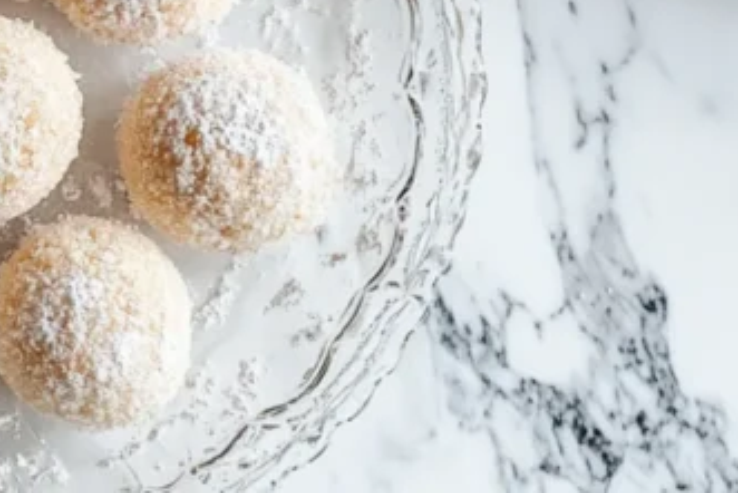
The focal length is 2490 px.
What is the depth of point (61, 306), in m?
0.45
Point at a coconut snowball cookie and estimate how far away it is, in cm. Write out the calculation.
Position in the image: (228, 150)
Endpoints: (119, 132), (333, 170)
Size in the image = sqrt((333 - 119)^2 + (170 - 132)^2) = 217 px
True size: about 4.0 cm
Distance = focal length * true size / size in the image = 2490 * 4.0 / 217 = 45.9 cm
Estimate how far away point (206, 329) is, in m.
0.48
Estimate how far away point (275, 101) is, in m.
0.46
